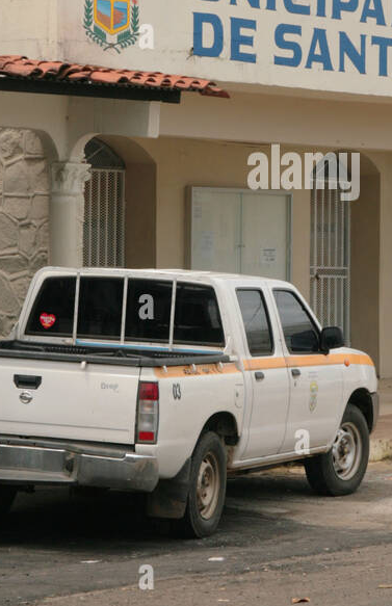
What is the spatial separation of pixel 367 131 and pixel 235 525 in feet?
25.7

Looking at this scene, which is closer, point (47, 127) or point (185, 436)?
point (185, 436)

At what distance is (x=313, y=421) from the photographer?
13013mm

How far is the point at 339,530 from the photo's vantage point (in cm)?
1201

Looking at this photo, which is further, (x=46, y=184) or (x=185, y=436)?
(x=46, y=184)

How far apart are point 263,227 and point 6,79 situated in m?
8.14

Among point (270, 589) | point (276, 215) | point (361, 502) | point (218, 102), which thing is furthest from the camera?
point (276, 215)

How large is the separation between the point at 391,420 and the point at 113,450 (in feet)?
25.5

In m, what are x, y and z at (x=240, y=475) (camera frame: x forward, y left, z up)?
(14.26, -0.38, -1.46)

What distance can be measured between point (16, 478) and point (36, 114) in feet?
16.6

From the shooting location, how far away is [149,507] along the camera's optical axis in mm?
11334

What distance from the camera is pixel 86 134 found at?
50.0 ft

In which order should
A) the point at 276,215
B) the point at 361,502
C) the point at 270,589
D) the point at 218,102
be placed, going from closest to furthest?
the point at 270,589 < the point at 361,502 < the point at 218,102 < the point at 276,215

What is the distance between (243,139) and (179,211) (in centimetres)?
250

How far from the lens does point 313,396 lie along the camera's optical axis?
1295 cm

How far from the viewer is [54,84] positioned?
13.6m

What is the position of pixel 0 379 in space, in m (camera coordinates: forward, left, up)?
(11.03, 1.27, -0.50)

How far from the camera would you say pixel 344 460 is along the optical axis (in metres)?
13.9

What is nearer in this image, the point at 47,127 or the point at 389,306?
the point at 47,127

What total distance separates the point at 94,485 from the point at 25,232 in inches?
280

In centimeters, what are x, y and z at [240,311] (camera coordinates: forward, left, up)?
(1212, -32, -6)

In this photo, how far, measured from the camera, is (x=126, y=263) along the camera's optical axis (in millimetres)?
19875

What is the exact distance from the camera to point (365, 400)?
45.7ft
